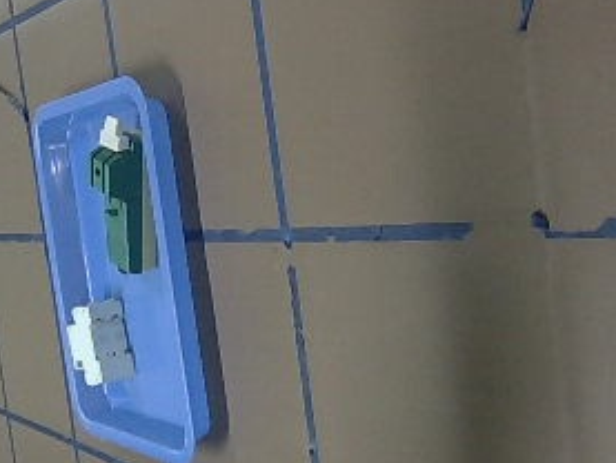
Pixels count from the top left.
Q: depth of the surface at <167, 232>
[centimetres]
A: 83.9 centimetres
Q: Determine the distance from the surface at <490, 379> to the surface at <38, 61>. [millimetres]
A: 662 millimetres
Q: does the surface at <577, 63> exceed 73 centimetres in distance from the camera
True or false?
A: false
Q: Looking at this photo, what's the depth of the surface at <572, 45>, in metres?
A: 0.516 metres
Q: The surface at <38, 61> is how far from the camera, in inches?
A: 42.0 inches
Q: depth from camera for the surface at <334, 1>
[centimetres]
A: 65.6 centimetres
